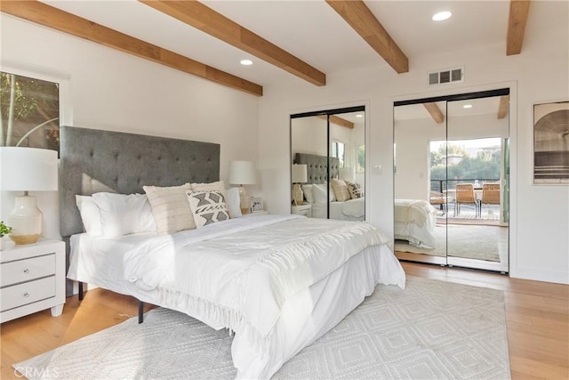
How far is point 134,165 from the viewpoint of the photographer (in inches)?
132

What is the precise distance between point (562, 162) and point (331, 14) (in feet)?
8.98

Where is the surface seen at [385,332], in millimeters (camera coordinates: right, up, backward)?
(693, -977, -2287)

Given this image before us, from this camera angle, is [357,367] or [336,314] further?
[336,314]

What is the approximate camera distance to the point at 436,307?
2.71 meters

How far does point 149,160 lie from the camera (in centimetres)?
350

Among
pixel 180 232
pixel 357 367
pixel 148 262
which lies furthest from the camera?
pixel 180 232

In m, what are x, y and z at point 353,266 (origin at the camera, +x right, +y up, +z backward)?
(0.55, -0.61, -2.66)

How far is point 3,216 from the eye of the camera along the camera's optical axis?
101 inches

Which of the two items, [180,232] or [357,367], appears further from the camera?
[180,232]

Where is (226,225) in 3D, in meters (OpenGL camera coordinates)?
(-0.51, -0.31, -2.91)

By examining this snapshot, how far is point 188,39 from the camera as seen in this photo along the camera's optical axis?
337cm

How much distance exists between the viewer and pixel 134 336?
7.24ft

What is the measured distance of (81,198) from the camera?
2863 mm

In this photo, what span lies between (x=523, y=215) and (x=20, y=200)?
4.63 metres

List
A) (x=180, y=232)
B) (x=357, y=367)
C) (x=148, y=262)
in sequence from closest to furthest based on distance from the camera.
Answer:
1. (x=357, y=367)
2. (x=148, y=262)
3. (x=180, y=232)

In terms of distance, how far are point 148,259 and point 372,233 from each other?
6.14 feet

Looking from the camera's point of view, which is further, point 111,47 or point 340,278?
point 111,47

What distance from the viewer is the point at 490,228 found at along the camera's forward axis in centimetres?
386

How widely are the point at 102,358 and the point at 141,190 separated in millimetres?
1798

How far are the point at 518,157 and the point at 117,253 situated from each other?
3995 mm

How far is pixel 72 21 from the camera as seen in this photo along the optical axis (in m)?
2.83

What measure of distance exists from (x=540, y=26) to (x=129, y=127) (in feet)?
13.5
